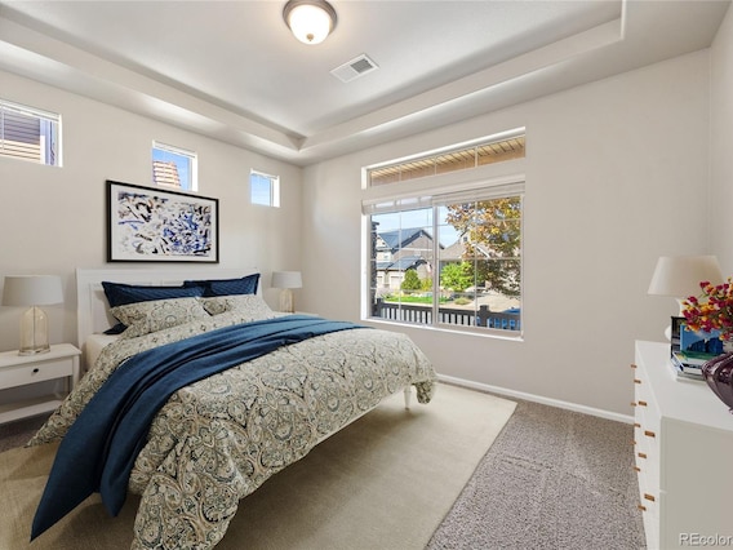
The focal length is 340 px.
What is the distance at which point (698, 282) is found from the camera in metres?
1.77

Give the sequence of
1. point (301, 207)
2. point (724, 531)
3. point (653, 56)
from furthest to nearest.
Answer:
point (301, 207)
point (653, 56)
point (724, 531)

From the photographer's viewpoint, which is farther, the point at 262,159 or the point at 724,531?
the point at 262,159

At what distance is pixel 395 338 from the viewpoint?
2640 mm

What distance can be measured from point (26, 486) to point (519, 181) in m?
4.15

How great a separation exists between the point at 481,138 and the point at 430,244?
3.91 feet

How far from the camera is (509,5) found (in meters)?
2.25

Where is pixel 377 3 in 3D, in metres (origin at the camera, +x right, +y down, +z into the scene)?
(0.06, -1.75, 2.20)

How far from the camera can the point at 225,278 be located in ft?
12.9

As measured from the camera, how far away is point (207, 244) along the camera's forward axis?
378 cm

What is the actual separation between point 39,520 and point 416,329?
10.6 ft

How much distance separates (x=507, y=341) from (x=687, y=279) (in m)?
1.64

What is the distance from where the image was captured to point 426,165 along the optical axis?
3.91 m

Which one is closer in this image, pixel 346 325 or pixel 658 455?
pixel 658 455

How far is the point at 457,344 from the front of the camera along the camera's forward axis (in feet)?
11.9

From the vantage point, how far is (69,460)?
4.81 feet

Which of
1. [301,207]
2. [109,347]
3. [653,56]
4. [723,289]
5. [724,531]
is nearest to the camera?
[724,531]

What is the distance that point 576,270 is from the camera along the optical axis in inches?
116

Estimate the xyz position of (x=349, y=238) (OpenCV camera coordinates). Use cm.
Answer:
(-24, -48, 444)

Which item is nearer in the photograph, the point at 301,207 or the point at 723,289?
the point at 723,289

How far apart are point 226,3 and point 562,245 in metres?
3.10

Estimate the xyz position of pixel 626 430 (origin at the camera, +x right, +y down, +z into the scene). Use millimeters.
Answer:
(1922, 1156, 2634)

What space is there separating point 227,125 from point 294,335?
2548mm
